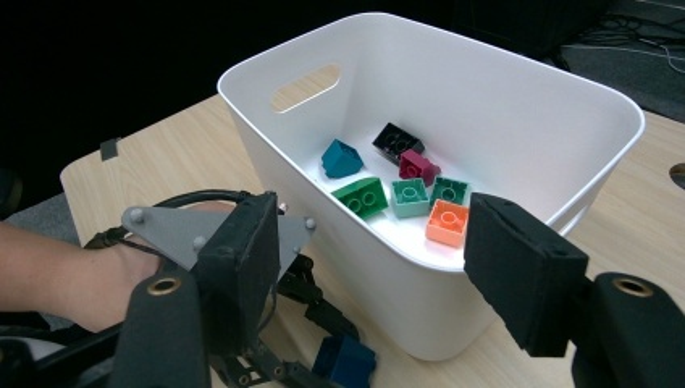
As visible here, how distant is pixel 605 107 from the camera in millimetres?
218

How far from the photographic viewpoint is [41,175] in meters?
0.988

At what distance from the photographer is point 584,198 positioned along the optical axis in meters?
0.172

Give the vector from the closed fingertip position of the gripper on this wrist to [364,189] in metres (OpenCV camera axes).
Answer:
(0.013, -0.010, 0.222)

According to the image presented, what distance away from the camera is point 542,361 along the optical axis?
25.0cm

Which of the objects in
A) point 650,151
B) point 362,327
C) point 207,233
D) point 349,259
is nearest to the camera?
point 207,233

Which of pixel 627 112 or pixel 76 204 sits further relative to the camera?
pixel 76 204

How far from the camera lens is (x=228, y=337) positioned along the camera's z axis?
0.234 feet

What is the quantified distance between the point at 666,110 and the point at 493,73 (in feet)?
5.198

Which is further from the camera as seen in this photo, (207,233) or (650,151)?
(650,151)

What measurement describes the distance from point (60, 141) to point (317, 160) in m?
0.927

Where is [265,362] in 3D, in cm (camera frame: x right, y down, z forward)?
(-4.7, 10.4, 21.5)

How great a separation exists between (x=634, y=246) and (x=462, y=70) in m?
0.214

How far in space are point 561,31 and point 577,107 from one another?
170.6 cm

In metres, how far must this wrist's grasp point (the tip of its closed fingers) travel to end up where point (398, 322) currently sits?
0.134

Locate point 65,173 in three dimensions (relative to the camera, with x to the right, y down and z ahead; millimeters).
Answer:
(-369, -26, 465)

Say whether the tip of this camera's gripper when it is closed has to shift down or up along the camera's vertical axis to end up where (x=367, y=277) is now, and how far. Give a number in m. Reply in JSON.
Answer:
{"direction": "down", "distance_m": 0.044}

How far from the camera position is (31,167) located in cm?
96.1

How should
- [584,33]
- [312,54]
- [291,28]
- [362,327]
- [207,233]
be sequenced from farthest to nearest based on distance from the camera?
[584,33], [291,28], [312,54], [362,327], [207,233]

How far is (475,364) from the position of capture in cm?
25.4

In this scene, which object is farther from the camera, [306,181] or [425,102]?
[425,102]

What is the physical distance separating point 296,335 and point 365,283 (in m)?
0.098

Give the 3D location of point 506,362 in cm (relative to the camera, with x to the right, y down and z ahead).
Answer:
(11.9, 12.3, 25.2)

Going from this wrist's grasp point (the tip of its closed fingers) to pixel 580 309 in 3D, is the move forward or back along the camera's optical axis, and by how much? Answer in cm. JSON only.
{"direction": "back", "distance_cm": 4.6}

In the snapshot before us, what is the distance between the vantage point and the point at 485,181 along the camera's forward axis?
338 millimetres

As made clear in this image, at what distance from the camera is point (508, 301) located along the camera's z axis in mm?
80

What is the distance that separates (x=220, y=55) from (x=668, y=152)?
3.298 ft
